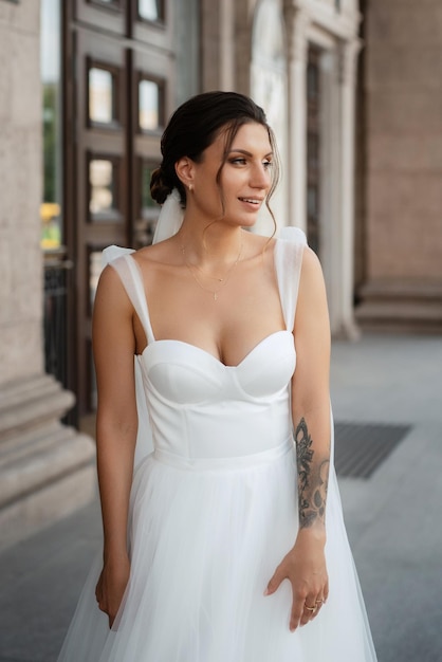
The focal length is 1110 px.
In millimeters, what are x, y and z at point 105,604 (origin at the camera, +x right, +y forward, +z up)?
(-251, 2395, -591)

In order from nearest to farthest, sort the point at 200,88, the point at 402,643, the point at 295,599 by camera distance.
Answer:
the point at 295,599
the point at 402,643
the point at 200,88

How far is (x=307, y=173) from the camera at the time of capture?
12344 millimetres

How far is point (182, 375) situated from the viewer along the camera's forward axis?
7.41 ft

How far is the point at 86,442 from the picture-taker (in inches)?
216

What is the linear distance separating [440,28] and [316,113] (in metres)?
2.29

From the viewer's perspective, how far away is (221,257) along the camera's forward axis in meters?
2.39

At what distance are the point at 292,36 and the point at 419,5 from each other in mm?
3780

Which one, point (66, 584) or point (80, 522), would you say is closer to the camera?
point (66, 584)

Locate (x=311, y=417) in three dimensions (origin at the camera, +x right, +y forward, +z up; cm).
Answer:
(19, 235, -18)

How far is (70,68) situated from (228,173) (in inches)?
190

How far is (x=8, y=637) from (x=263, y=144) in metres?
2.27

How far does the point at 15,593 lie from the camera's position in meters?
4.24

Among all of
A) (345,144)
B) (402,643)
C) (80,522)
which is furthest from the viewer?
(345,144)

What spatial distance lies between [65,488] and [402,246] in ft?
30.6

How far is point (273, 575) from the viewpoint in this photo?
2.27 metres

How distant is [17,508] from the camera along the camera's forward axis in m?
4.82

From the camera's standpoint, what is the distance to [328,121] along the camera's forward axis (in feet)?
41.5

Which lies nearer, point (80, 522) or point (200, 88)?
point (80, 522)

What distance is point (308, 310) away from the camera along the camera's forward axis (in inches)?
92.7

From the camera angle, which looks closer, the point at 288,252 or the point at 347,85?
the point at 288,252

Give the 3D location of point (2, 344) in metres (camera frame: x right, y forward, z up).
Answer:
(-0.99, 5.01, -0.06)

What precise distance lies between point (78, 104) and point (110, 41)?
2.01 ft
